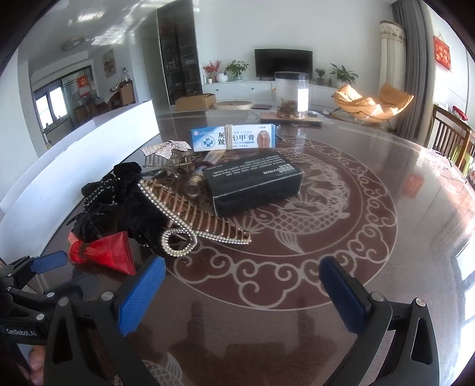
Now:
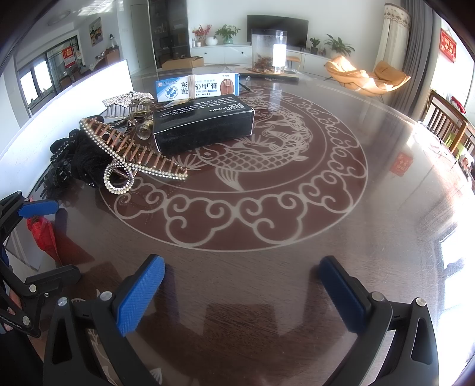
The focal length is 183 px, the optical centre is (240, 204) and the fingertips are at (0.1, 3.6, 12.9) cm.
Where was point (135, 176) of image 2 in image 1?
[198, 240]
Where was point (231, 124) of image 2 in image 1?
[284, 186]
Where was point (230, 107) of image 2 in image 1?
[282, 169]
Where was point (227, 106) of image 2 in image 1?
[278, 167]
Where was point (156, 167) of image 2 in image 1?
[223, 234]
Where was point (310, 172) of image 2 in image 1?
[354, 228]
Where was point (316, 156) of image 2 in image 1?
[356, 211]
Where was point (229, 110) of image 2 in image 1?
[281, 172]
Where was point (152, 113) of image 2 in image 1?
[195, 166]
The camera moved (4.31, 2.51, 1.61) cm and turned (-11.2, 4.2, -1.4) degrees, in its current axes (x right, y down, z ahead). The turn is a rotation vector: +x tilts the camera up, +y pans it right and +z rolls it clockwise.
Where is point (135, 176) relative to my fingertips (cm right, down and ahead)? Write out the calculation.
In image 1: (198, 240)
Lens distortion: too large to triangulate
Depth ≈ 16.1 cm
Right of the camera ≈ -10.6 cm
Down from the camera ≈ -2.8 cm
From the fingertips = (right, down, depth) − fingertips = (-10.6, -2.8, 16.1) − (0.1, 3.6, 12.9) = (-10.7, -6.4, 3.2) cm
Between the fingers? no
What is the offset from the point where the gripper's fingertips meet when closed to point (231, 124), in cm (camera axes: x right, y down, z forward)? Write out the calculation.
In image 1: (284, 186)
Lens distortion: small
With the camera's turn undone = (284, 186) rotated by (11.2, -4.2, 1.4) degrees = (272, 150)
Shift in x = 272 − 231 = 41 px
Pixels from centre = 272 − 240 = 32 px
Depth = (focal length × move right − pixels from centre × move ahead) / shift = (183 × 4.31 − 32 × 1.61) / 41 = (788.73 − 51.52) / 41 = 737.21 / 41 = 18.0 cm
Right of the camera ≈ -1.0 cm
Down from the camera ≈ -8.4 cm
From the fingertips = (right, down, depth) − fingertips = (-1.0, -8.4, 18.0) − (0.1, 3.6, 12.9) = (-1.1, -12.0, 5.1) cm
Between the fingers? no
